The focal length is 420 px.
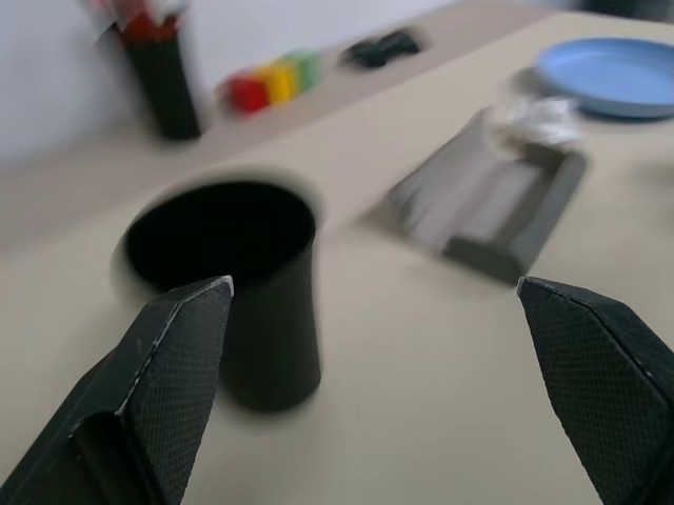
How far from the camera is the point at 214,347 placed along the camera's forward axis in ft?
0.298

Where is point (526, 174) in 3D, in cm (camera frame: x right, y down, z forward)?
(17.4, -7.4, 37.9)

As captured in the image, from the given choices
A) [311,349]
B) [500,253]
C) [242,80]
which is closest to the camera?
[311,349]

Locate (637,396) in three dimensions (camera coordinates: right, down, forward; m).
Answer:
(0.046, 0.021, 0.062)

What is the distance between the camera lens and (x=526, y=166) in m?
0.387

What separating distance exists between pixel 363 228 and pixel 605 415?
0.900 ft

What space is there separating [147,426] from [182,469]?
1.6cm

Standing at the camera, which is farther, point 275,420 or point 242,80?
point 242,80

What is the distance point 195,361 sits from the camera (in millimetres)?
79

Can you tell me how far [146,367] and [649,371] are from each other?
7.4 cm

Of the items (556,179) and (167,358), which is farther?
(556,179)

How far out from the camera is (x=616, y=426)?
6.7 centimetres

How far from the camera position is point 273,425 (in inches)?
8.86

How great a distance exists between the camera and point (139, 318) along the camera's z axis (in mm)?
73

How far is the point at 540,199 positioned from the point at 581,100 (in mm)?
176

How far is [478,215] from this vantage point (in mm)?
341

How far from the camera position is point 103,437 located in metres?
0.056

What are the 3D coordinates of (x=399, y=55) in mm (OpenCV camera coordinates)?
(97, -306, 632)

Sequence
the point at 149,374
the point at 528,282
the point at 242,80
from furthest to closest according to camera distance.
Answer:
the point at 242,80, the point at 528,282, the point at 149,374

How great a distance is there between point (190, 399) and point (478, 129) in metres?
0.374

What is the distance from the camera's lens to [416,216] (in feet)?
1.073

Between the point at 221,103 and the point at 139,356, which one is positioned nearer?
the point at 139,356

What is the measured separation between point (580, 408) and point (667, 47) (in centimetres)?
63.5
